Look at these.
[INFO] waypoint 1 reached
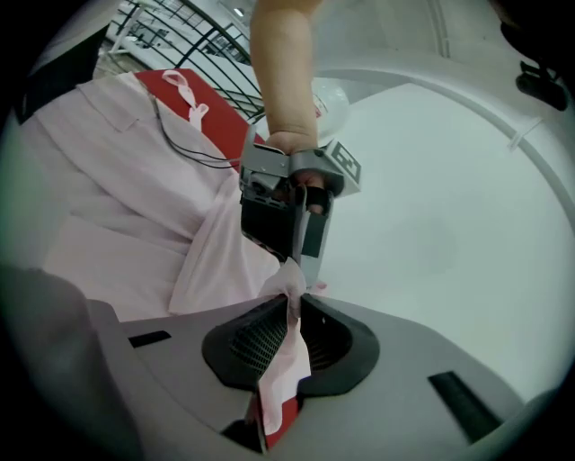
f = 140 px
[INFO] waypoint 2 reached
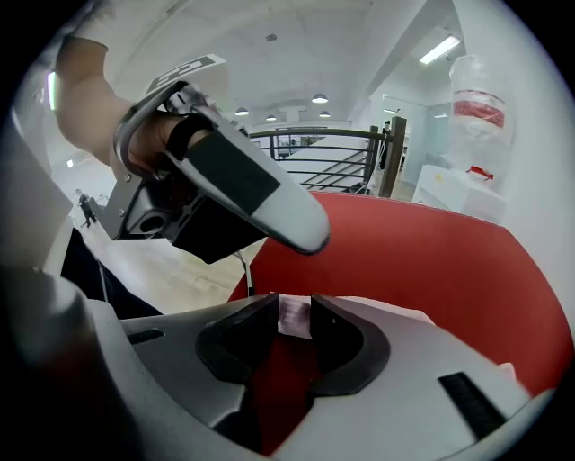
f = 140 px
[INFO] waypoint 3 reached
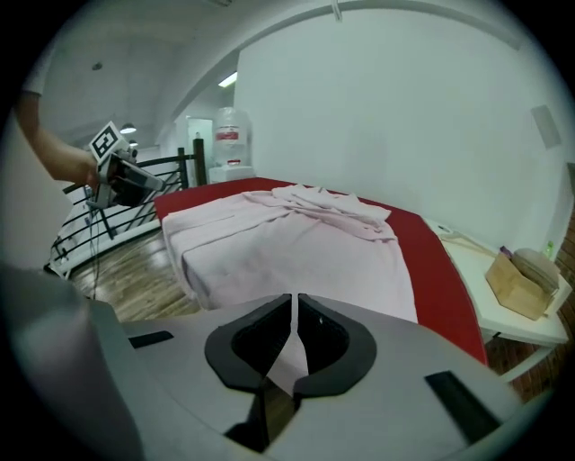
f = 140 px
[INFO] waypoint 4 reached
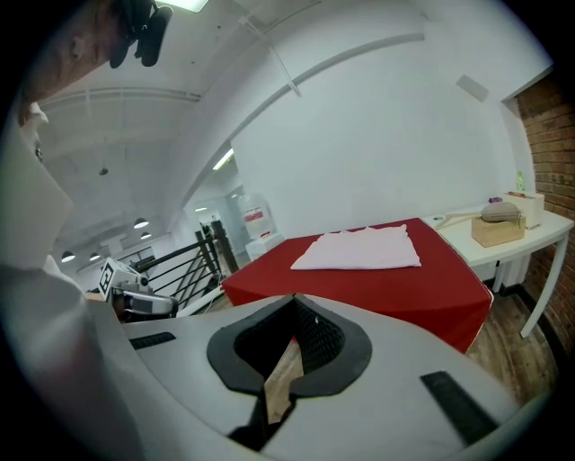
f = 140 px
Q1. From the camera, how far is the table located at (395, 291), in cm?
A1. ~30.4 centimeters

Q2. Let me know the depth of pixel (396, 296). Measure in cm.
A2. ~28.8 centimeters

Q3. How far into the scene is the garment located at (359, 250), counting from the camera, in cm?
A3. ~59.8 centimeters

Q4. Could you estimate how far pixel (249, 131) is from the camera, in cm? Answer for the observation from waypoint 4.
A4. ~125.5 centimeters

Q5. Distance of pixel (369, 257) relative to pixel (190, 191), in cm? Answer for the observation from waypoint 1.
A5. ~52.5 centimeters

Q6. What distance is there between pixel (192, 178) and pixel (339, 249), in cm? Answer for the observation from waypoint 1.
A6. ~49.7 centimeters

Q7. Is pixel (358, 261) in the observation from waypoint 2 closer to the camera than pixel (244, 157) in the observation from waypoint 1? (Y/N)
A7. N

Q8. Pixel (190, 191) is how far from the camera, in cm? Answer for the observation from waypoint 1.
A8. ~18.4 centimeters

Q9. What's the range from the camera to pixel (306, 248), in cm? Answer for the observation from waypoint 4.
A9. ~94.7 centimeters

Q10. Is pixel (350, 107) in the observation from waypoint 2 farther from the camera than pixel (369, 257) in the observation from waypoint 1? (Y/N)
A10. Y

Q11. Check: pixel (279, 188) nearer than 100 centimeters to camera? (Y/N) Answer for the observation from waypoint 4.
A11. N

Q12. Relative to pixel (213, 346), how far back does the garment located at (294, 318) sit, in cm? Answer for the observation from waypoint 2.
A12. ~5.7 centimeters

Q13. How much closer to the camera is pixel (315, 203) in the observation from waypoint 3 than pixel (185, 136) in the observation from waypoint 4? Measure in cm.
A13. 151.8 centimeters

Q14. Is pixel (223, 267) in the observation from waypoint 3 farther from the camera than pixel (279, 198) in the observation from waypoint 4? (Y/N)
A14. N

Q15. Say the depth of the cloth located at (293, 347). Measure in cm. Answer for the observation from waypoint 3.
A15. ~11.7 centimeters

